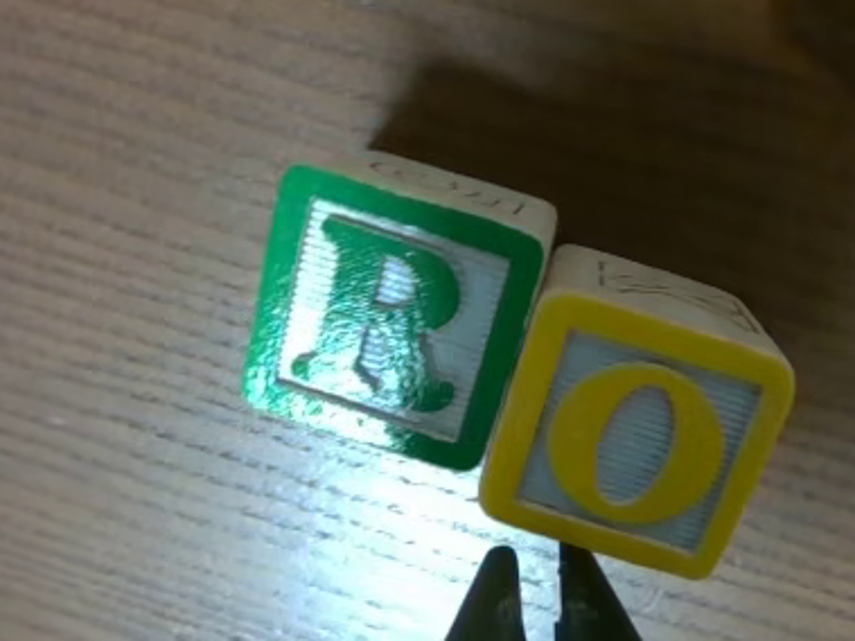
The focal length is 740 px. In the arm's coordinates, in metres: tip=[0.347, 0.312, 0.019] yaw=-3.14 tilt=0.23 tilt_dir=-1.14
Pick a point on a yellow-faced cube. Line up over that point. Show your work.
Yellow-faced cube: at (648, 400)
Going straight down, the gripper lands at: (533, 515)
Gap right in the picture ≈ 0.014 m
Gap up in the picture ≈ 0.030 m
Picture right, in the arm's axes = (cos(yaw), sin(yaw)) = (cos(-3.14), sin(-3.14)) = (-1.000, -0.002)
Picture up, in the arm's axes = (-sin(yaw), cos(yaw)) = (0.002, -1.000)
Move = gap right × picture right + gap up × picture up = 0.014 × (-1.000, -0.002) + 0.030 × (0.002, -1.000) = (-0.014, -0.030) m
Goal = tip + move = (0.347, 0.312) + (-0.014, -0.030) = (0.333, 0.282) m
Distance to move = √((-0.014)² + (-0.030)²) = 0.033 m
Lined up before moving (within 0.02 m)? 0.033 ≥ 0.02, so no
